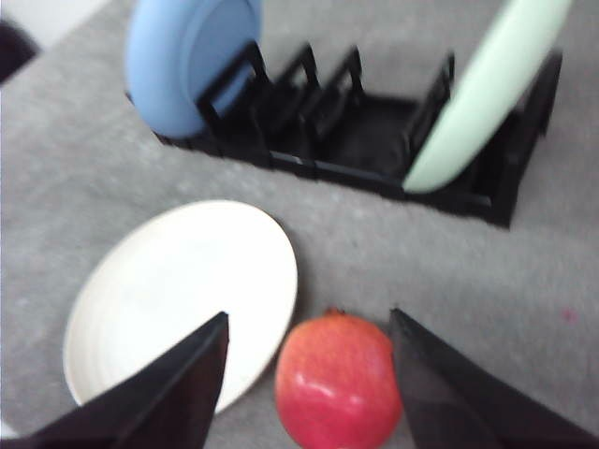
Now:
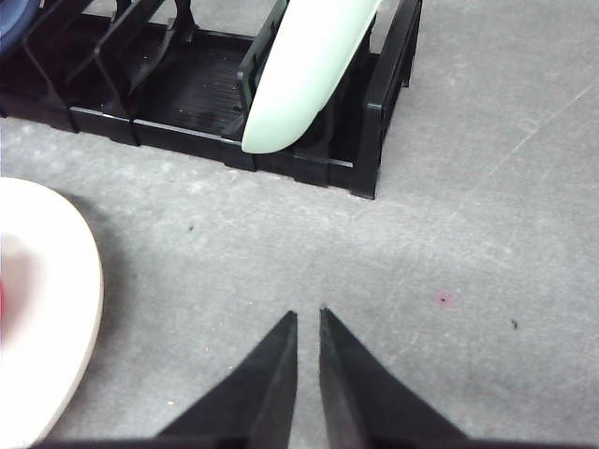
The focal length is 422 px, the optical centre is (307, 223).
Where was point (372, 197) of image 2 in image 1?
[507, 227]
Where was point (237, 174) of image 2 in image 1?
[390, 203]
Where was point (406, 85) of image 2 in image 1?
[543, 136]
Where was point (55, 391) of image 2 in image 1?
[266, 345]
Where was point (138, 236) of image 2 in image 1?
[317, 248]
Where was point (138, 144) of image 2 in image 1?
[315, 179]
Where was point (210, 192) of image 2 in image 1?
[369, 217]
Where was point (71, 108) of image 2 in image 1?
[271, 153]
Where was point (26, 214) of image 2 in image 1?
[241, 226]
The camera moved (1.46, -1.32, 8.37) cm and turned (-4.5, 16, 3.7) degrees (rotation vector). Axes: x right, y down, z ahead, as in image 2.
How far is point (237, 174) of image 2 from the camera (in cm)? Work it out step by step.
In image 1: (390, 203)
Lens distortion: small
Without the rotation = (390, 203) rotated by (4.5, -16, -3.7) degrees = (269, 168)
Disparity in x = 269 - 237 = 32 px
Pixels from centre = 269 - 307 = -38 px
Depth = (focal length * move right - pixels from centre * move ahead) / disparity = (422 * 1.46 - (-38) * 8.37) / 32 = (616.12 - (-318.06)) / 32 = 934.18 / 32 = 29.2 cm
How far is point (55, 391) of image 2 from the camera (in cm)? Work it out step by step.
In image 1: (266, 345)
Lens distortion: small
Without the rotation = (266, 345) rotated by (4.5, -16, -3.7) degrees = (150, 323)
Disparity in x = 150 - 55 = 95 px
Pixels from centre = 150 - 307 = -157 px
Depth = (focal length * move right - pixels from centre * move ahead) / disparity = (422 * 1.46 - (-157) * 8.37) / 95 = (616.12 - (-1314.09)) / 95 = 1930.21 / 95 = 20.3 cm
